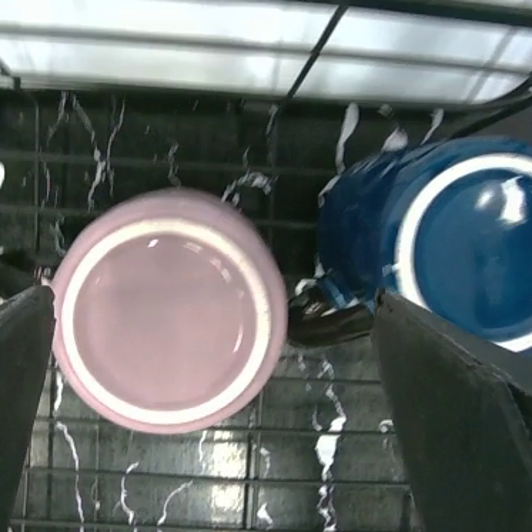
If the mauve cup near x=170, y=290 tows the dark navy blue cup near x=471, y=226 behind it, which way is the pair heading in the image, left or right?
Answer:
left
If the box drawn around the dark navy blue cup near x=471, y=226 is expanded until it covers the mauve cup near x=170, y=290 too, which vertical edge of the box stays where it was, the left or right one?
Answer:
right
